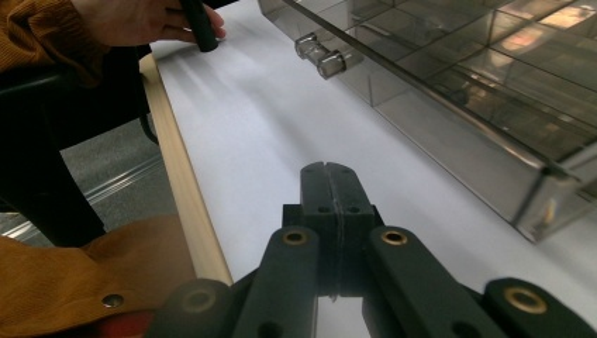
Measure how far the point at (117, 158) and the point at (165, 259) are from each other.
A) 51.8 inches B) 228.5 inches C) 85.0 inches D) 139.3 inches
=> A) 51.8 inches
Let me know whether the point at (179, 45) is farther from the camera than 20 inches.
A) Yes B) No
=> B) No
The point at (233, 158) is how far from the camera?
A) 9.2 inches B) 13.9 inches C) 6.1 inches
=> A) 9.2 inches
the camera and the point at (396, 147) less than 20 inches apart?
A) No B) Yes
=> B) Yes
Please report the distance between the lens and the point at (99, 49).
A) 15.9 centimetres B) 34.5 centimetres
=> B) 34.5 centimetres
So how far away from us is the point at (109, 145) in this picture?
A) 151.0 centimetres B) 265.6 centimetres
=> A) 151.0 centimetres
